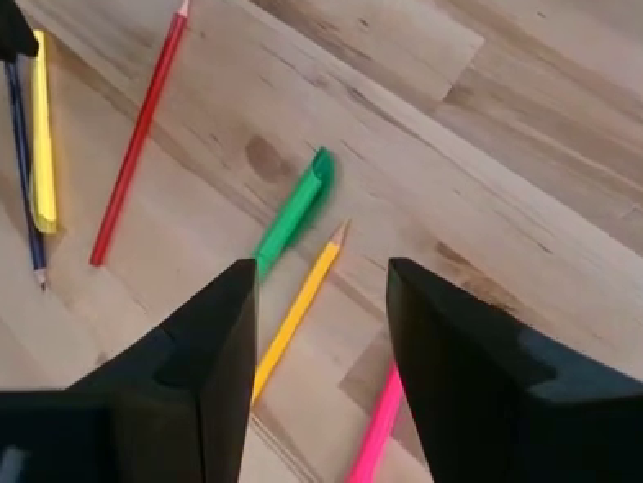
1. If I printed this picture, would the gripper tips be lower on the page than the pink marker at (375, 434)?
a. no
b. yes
a. no
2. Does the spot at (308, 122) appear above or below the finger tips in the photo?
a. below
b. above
b. above
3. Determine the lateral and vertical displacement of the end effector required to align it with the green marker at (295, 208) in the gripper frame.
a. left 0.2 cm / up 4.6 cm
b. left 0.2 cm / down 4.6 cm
b. left 0.2 cm / down 4.6 cm
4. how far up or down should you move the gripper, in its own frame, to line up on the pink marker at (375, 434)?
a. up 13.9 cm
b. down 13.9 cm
b. down 13.9 cm
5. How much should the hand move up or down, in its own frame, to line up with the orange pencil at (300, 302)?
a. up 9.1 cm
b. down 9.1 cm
b. down 9.1 cm
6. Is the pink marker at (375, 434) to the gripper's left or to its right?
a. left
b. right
b. right
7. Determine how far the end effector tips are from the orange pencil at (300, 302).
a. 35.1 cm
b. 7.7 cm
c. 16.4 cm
c. 16.4 cm
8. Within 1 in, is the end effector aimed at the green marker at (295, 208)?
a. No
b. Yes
a. No
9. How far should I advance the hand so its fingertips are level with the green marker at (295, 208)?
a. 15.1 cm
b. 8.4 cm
a. 15.1 cm
